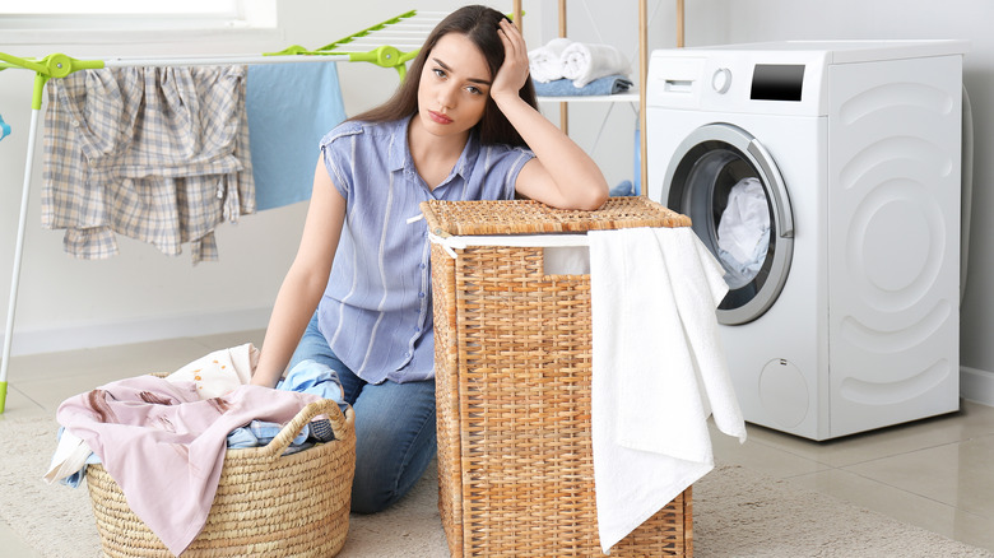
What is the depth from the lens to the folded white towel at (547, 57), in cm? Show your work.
Edge pixels: (570, 40), (534, 81)
True span across the line of sight ≈ 15.2 cm
Span in the image = √((570 − 534)² + (81 − 40)²) = 55 px
Focal length ≈ 1070 px
Distance from the camera = focal length × true span ÷ span in the image = 1070 × 15.2 ÷ 55 = 295.7 cm
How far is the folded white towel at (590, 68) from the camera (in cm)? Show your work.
Edge pixels: (560, 74), (626, 59)
True span across the line of sight ≈ 18.4 cm
Span in the image = √((626 − 560)² + (74 − 59)²) = 68 px
Distance from the camera = focal length × true span ÷ span in the image = 1070 × 18.4 ÷ 68 = 289.5 cm
